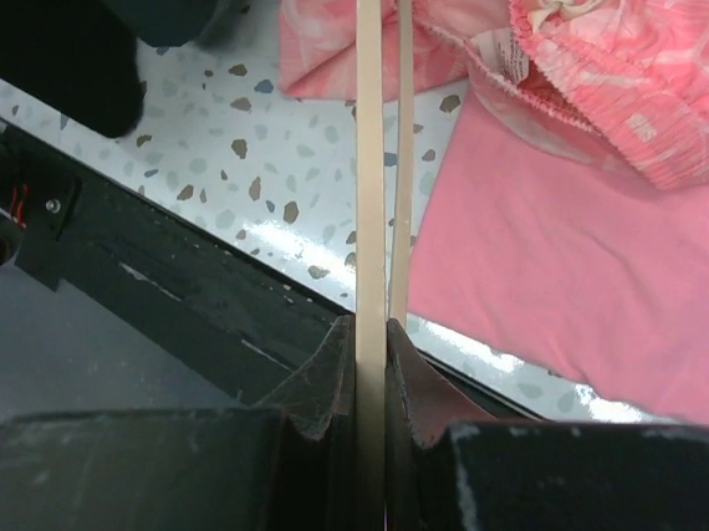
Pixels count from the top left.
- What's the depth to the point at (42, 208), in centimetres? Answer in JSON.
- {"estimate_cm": 51.1}
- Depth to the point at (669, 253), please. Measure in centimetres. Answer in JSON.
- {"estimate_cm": 30.3}
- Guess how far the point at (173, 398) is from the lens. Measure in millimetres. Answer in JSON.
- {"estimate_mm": 459}
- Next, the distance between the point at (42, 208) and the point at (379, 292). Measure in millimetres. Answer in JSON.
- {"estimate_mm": 519}
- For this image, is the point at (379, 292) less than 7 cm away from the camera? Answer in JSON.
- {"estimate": false}
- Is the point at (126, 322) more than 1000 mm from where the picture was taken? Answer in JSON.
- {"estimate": false}
